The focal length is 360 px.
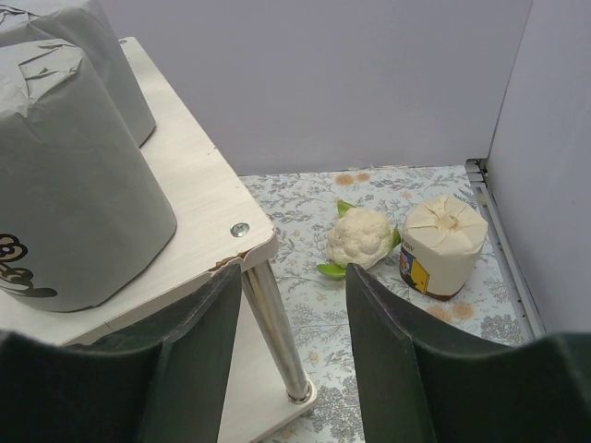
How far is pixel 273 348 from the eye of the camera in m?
0.328

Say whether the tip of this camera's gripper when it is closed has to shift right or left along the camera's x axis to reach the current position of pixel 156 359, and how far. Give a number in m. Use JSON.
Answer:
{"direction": "left", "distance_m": 0.022}

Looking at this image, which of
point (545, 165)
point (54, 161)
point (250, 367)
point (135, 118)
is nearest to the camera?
point (54, 161)

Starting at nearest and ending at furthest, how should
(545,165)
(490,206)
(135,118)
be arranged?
1. (135,118)
2. (545,165)
3. (490,206)

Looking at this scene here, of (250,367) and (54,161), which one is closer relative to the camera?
(54,161)

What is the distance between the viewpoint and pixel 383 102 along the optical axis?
702 millimetres

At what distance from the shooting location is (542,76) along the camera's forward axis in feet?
1.776

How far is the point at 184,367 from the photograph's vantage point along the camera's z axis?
7.5 cm

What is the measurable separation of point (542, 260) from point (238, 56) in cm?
61.0

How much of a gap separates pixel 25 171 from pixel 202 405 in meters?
0.118

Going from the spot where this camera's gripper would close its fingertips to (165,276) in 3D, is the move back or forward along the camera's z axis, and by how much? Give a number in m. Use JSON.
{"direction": "forward", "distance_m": 0.059}

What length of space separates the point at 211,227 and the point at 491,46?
62.6 centimetres

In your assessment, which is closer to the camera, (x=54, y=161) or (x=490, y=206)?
(x=54, y=161)

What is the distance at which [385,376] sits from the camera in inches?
3.29

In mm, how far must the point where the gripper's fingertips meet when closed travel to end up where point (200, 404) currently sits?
69

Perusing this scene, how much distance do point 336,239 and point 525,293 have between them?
301mm

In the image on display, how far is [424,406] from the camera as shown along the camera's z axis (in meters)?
0.060

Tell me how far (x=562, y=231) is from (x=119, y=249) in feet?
1.795

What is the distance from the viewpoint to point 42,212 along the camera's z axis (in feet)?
0.504

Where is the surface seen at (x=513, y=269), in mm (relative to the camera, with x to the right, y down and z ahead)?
(356, 71, 587)

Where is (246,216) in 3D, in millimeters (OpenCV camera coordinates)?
(-32, -6, 233)

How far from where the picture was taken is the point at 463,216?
518 millimetres

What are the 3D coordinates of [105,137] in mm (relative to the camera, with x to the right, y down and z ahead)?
(-87, -40, 165)

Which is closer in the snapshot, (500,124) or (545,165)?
(545,165)

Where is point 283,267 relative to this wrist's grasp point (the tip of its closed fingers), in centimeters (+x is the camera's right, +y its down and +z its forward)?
(-2.0, 5.4, 49.2)

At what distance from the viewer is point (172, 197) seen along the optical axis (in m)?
0.258

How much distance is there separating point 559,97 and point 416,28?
0.812ft
